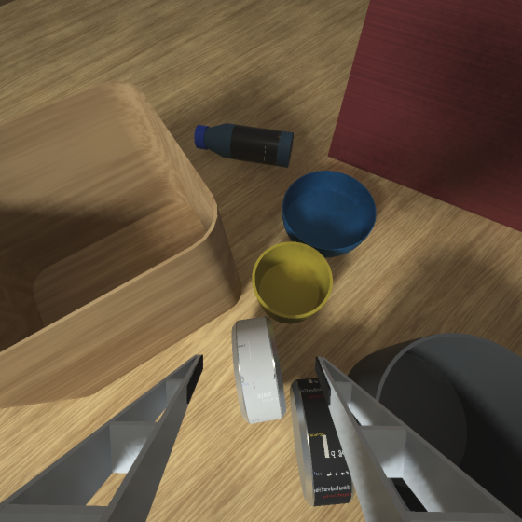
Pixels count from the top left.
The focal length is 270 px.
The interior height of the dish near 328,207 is 31 millimetres.
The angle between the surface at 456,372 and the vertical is 4°.
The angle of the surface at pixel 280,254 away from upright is 4°.
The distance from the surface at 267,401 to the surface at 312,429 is 36 millimetres.
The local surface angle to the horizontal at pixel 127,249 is 0°.
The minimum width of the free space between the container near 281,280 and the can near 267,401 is 5 millimetres.
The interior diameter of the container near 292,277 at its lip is 72 millimetres.
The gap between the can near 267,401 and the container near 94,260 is 25 millimetres.
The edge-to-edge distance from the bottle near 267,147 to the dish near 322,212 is 35 millimetres.
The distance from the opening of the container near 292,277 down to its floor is 43 millimetres.
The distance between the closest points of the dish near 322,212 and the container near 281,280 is 10 millimetres.
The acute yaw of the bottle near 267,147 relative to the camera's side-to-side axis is 12°.
